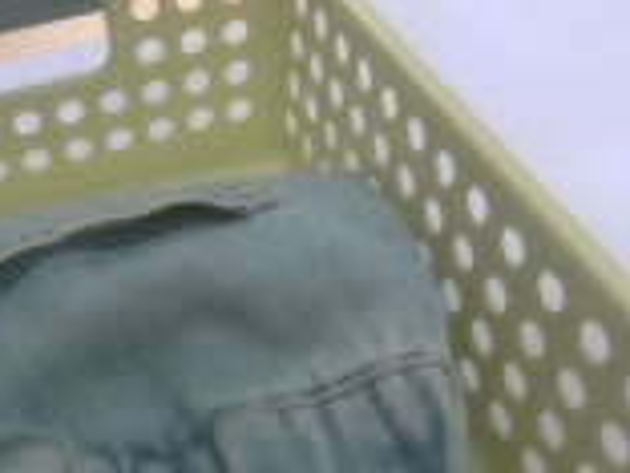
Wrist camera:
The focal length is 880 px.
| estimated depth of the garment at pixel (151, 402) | 7.8 inches |
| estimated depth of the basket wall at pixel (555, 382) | 8.0 inches |
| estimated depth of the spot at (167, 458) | 7.3 inches |
